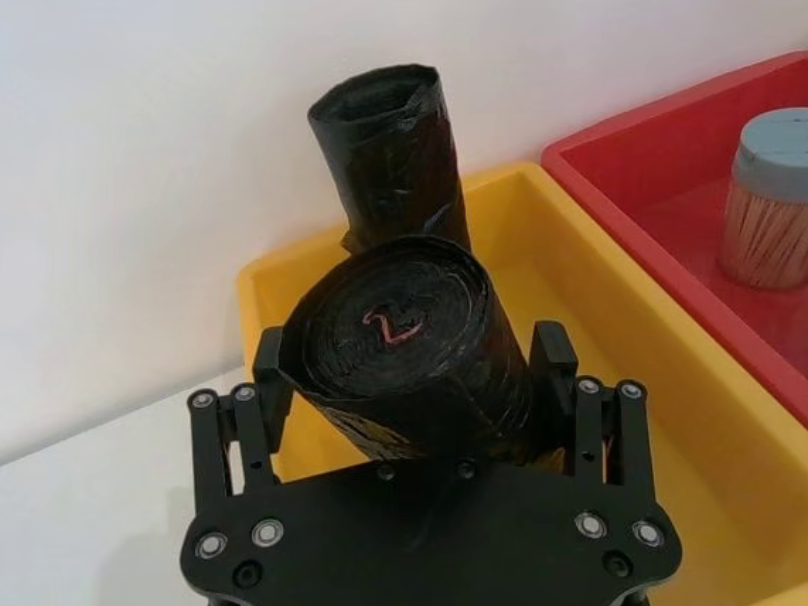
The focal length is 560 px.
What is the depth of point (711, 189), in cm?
35.9
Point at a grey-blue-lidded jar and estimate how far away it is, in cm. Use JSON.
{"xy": [791, 160], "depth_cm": 24.6}
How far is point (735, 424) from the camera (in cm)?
19.2
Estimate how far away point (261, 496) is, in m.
0.11
